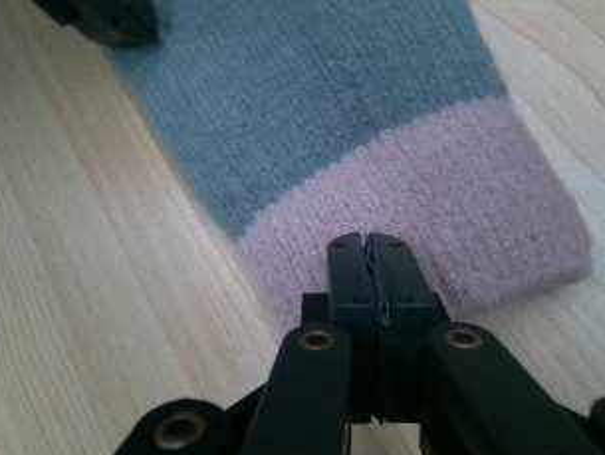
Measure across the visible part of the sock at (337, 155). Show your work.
Physical size: about 9.6 cm
Opposite edges: (219, 220), (494, 69)
Size in pixels = sqrt((494 - 219)^2 + (220 - 69)^2) = 314 px
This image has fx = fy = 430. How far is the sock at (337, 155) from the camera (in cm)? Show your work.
Distance = focal length * physical size / size in pixels = 430 * 9.6 / 314 = 13.1 cm
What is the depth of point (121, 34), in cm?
13.8
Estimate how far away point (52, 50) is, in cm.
16.3
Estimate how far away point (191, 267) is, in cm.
13.5
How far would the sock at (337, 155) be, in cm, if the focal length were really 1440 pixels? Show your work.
Distance = focal length * physical size / size in pixels = 1440 * 9.6 / 314 = 44.0 cm
